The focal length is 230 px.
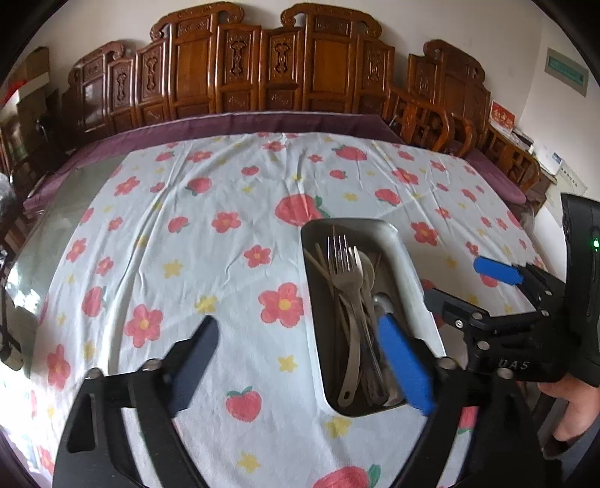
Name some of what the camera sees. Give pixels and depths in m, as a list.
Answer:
- floral cloth (225, 233): 0.313 m

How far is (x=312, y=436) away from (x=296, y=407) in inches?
1.33

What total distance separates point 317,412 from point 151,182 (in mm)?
484

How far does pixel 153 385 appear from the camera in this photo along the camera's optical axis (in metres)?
0.059

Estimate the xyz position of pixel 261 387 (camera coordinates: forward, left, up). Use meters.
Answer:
(0.196, 0.037, -0.128)

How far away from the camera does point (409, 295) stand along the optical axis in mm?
238

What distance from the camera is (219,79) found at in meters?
0.849

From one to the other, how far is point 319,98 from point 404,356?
4.034ft

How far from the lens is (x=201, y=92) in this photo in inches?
34.66

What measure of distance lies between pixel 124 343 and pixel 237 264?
179 millimetres

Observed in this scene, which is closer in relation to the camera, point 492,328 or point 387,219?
point 492,328

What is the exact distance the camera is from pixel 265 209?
1.143 feet

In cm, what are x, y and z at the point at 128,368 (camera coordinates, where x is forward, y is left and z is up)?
(18.2, 19.2, -12.7)

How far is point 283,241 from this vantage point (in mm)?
311

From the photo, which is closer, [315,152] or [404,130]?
[315,152]

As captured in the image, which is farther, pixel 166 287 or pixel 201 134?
pixel 201 134

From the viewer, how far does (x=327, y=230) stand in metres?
0.274

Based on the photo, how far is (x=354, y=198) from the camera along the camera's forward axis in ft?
1.260
